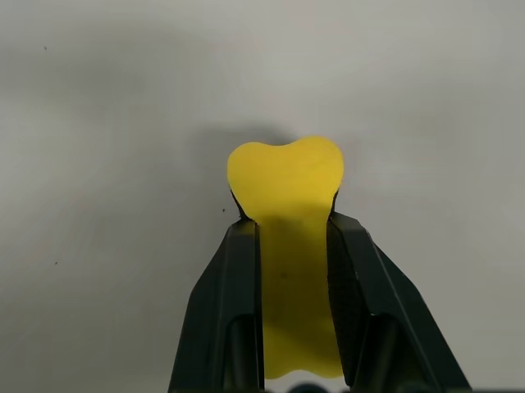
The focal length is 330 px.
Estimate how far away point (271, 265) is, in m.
0.089
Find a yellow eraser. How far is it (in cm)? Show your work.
Position in the image: (285, 171)
Endpoints: (285, 145), (288, 373)
Apparent size = sqrt((288 - 285)^2 + (373 - 145)^2) = 228 px
Actual size: about 6.3 cm
Distance = focal length * actual size / apparent size = 330 * 6.3 / 228 = 9.1 cm
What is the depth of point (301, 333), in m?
0.087
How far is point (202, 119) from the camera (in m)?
0.116
